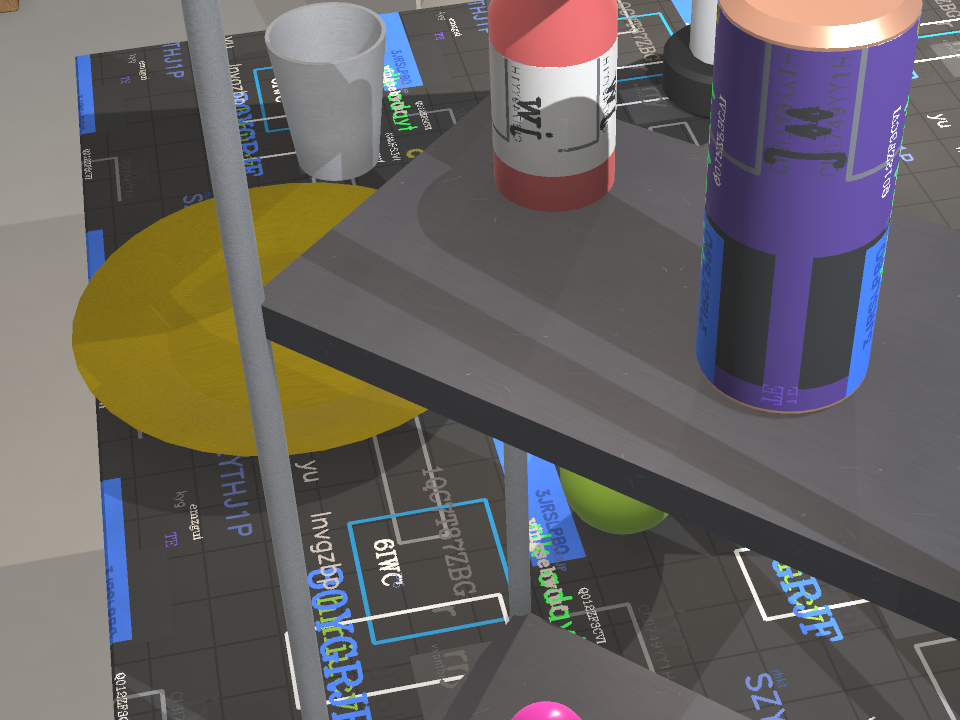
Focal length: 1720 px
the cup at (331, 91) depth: 1.128m
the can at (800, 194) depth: 0.463m
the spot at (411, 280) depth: 0.577m
